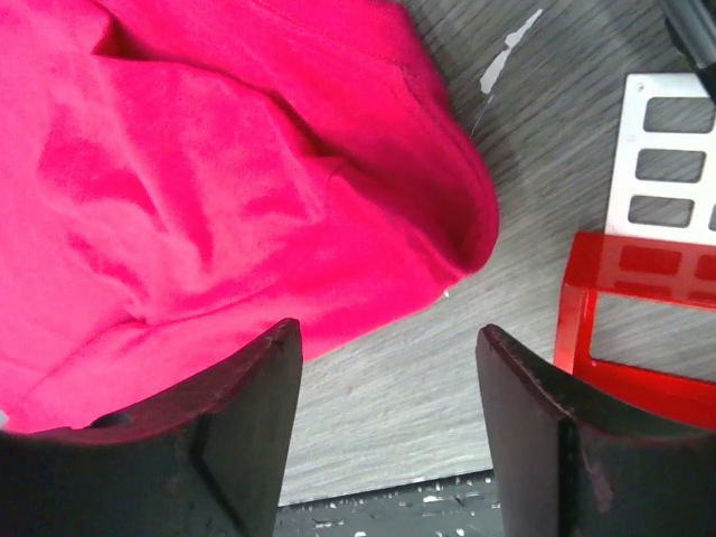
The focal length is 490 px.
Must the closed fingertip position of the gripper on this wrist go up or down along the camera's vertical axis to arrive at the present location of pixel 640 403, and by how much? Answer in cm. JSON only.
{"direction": "down", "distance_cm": 2.8}

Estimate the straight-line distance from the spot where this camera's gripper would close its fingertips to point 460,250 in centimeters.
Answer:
3.7

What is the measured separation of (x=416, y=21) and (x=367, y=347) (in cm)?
14.3

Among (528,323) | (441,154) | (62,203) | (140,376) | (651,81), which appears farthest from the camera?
(140,376)

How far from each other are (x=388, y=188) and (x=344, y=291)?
5.5cm

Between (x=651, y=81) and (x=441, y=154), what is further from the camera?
(x=441, y=154)

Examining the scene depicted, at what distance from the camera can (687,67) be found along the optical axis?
119 millimetres

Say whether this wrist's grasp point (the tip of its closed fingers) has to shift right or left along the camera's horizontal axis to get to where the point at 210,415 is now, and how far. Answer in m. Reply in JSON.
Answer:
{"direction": "left", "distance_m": 0.033}

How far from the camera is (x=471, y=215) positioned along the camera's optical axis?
0.155 meters

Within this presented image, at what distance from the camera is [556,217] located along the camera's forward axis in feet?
0.513

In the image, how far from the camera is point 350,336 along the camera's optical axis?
0.210 metres

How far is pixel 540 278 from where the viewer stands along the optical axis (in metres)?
0.170

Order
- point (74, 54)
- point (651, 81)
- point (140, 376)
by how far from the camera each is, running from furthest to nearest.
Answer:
point (140, 376)
point (74, 54)
point (651, 81)

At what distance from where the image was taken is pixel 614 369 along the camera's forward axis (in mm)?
172

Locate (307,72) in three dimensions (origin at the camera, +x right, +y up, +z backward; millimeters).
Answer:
(-16, 64, -160)

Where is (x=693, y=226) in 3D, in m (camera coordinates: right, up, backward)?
(0.100, 0.013, -0.135)

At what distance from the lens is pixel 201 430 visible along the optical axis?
2.95 inches

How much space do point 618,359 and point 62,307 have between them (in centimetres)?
35.8

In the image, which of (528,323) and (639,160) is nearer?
(639,160)

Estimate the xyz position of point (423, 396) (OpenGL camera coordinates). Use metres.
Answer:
(0.032, -0.062, -0.233)

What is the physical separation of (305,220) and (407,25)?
79 mm

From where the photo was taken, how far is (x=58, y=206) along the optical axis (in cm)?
27.0

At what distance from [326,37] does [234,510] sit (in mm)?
132

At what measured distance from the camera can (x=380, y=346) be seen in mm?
228

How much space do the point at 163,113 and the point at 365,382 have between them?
152 millimetres

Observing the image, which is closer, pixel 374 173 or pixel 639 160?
pixel 639 160

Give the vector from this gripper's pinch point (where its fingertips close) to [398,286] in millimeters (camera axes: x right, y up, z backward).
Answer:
(6, 13, -36)
